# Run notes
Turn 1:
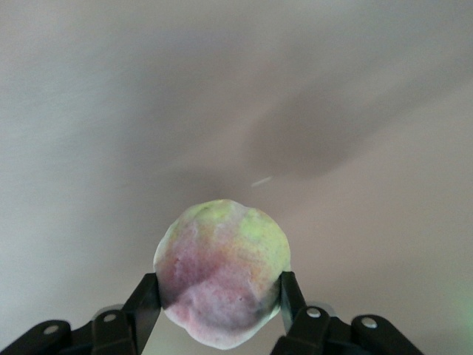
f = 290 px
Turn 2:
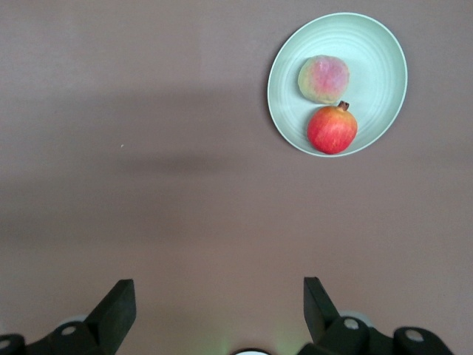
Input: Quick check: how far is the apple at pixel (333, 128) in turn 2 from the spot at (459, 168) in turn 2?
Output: Looks like 27.9 cm.
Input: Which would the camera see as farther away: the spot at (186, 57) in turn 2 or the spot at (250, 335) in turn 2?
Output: Farther: the spot at (250, 335) in turn 2
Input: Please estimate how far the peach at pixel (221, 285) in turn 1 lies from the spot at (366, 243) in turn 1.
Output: It comes to 22.6 cm.
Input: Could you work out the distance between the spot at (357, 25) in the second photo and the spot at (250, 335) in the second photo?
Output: 67.5 cm
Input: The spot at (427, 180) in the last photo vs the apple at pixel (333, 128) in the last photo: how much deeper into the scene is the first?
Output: The gap is 8.7 cm.
